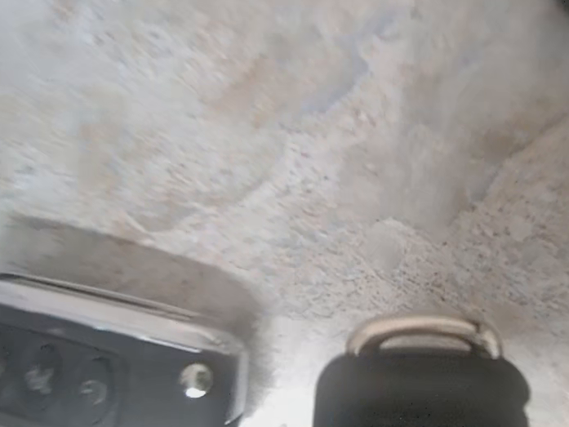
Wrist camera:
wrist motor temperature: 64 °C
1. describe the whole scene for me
A close, slightly blurry view of a mottled grey-beige stone-look surface, mostly empty. At the bottom left is a black key fob with chrome trim and buttons, partly cut off by the frame. To its right, also cut off at the bottom, is a dark rounded object with a metal loop on top.
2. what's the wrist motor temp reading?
The wrist motor is reading 64 °C.
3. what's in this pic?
A black key fob with chrome trim and a dark object with a metal loop sit on a mottled stone-look surface.
4. How far is the chrome-edged black key fob @ 91,372 located from the spot at 49,126? No need to be exact. Reply in plain English.
The distance separating the chrome-edged black key fob @ 91,372 and the spot at 49,126 is roughly 2 in.
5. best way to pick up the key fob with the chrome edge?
Grip its sides, avoid the buttons
